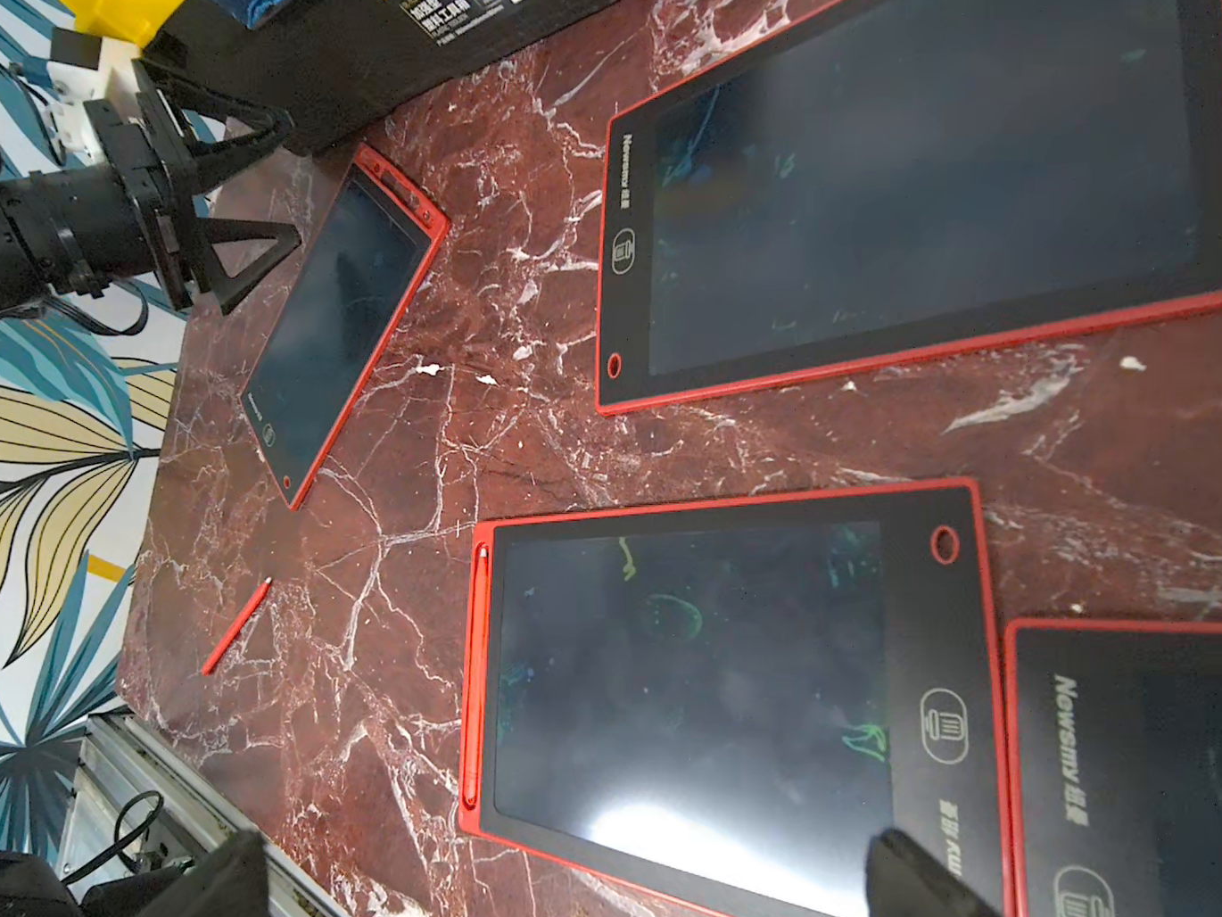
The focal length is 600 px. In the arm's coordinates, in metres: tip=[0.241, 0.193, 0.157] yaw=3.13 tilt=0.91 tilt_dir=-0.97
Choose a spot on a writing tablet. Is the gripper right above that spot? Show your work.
Writing tablet: at (336, 333)
Where the gripper would land: (812, 764)
Offset right in the picture ≈ -0.306 m
Offset up in the picture ≈ 0.249 m
Picture right, in the arm's axes = (cos(yaw), sin(yaw)) = (cos(3.13), sin(3.13)) = (-1.000, 0.012)
Picture up, in the arm's axes = (-sin(yaw), cos(yaw)) = (-0.012, -1.000)
Move = offset right · picture right + offset up · picture up = -0.306 · (-1.000, 0.012) + 0.249 · (-0.012, -1.000) = (0.303, -0.253) m
Target = tip + move = (0.241, 0.193) + (0.303, -0.253) = (0.544, -0.060) m
Length of the move = √(0.303² + (-0.253)²) = 0.395 m
Lined up (within 0.02 m)? 0.395 ≥ 0.02, so no
